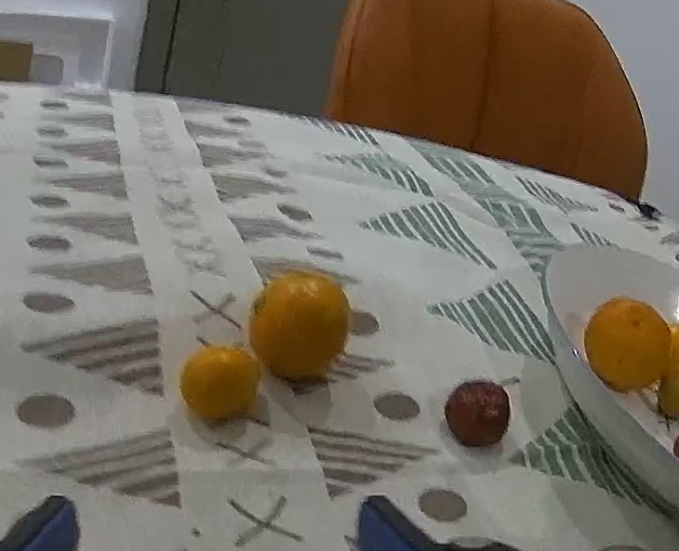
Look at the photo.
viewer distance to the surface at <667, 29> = 120 centimeters
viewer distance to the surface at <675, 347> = 31 centimeters
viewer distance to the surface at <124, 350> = 23 centimeters
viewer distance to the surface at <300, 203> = 38 centimeters
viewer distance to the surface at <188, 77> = 164 centimeters
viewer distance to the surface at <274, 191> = 38 centimeters
